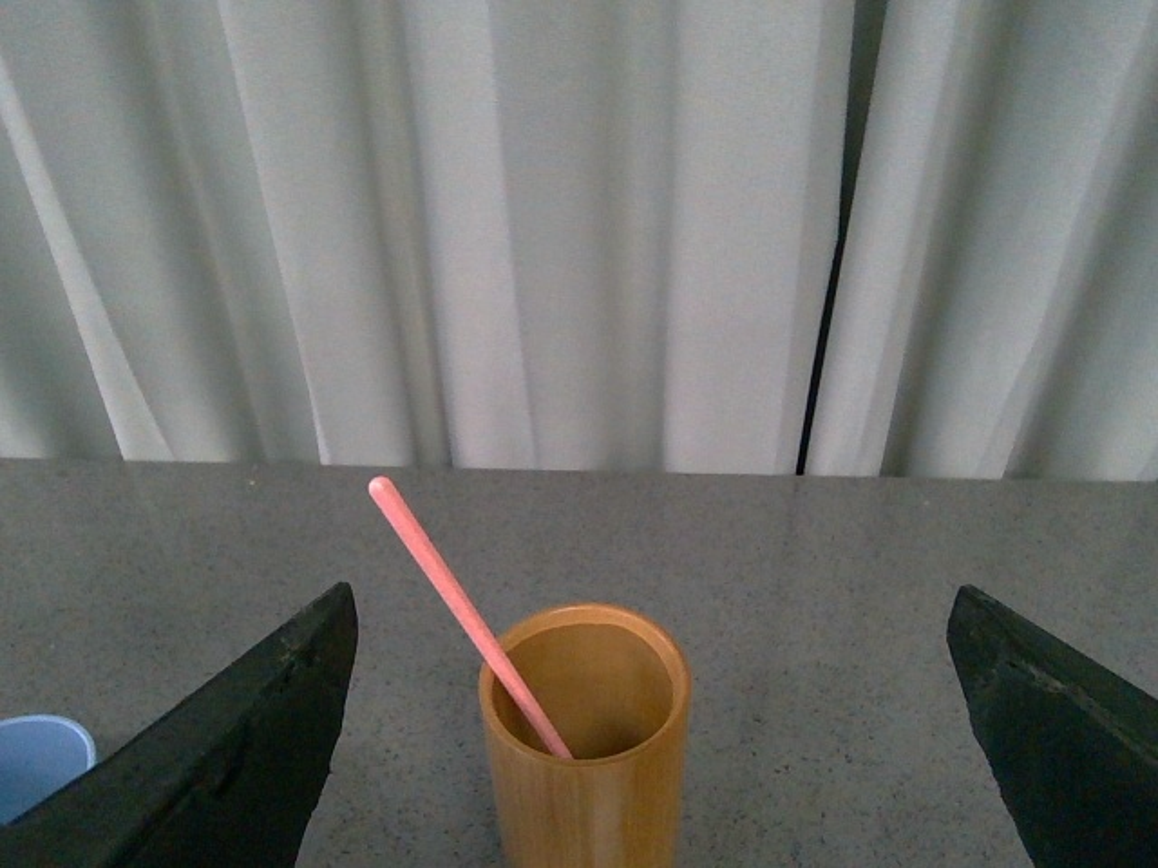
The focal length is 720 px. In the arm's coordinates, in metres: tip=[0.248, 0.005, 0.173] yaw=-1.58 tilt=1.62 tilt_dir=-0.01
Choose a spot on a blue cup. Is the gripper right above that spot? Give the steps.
Blue cup: pixel (46, 751)
Going straight down, the gripper lands: below the picture
Gap right in the picture: about -0.234 m
Gap up in the picture: about 0.123 m
Picture right, in the arm's axes = (cos(yaw), sin(yaw)) = (cos(-1.58), sin(-1.58)) = (-0.009, -1.000)
Picture up, in the arm's axes = (-sin(yaw), cos(yaw)) = (1.000, -0.009)
Move = gap right * picture right + gap up * picture up = -0.234 * (-0.009, -1.000) + 0.123 * (1.000, -0.009) = (0.125, 0.233) m
Goal = tip + move = (0.248, 0.005) + (0.125, 0.233) = (0.373, 0.238) m
Distance to move = sqrt(0.125^2 + 0.233^2) = 0.264 m
Lined up (within 0.02 m)? 0.264 >= 0.02, so no
